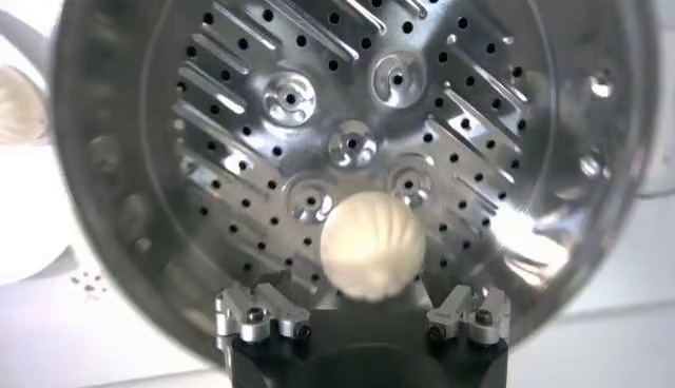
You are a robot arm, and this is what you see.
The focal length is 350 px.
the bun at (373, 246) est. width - 2.8 in
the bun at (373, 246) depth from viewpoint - 9.0 in
